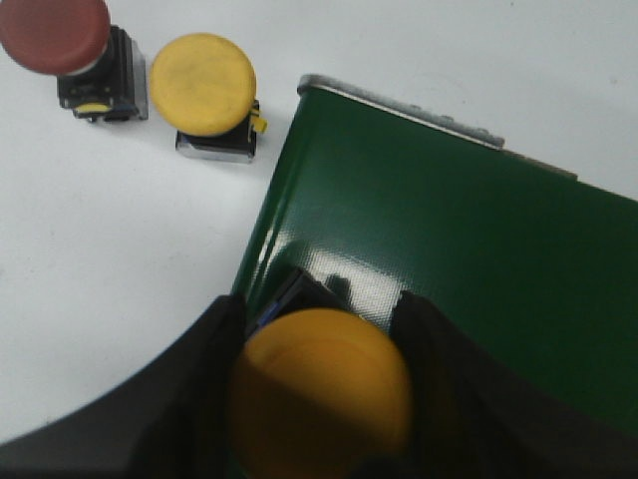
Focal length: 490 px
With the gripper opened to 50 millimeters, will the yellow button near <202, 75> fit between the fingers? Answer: Yes
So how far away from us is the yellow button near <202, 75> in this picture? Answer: 176 millimeters
